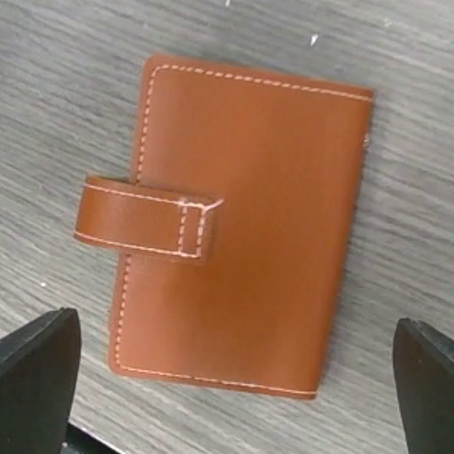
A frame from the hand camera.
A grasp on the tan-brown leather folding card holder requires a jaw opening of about 9 cm.
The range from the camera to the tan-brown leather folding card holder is 21 cm.
